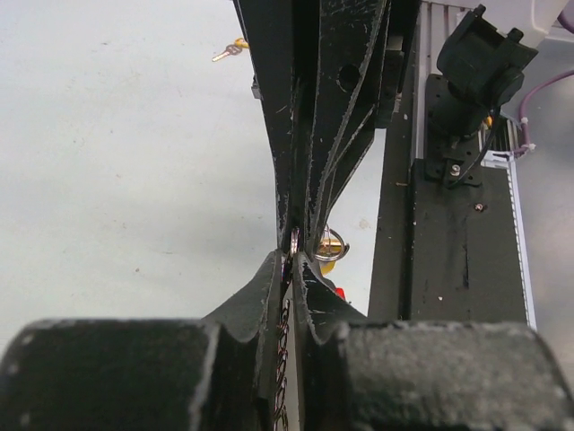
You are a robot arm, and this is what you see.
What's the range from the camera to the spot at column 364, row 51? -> 0.115 m
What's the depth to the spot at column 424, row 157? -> 0.452 m
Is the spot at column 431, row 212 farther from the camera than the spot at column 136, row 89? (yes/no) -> no
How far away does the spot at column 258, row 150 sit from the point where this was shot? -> 0.459 m
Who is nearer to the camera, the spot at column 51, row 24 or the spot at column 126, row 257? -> the spot at column 126, row 257
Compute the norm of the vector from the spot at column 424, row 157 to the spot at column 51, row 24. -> 0.640 m
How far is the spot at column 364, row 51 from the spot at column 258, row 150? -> 0.352 m
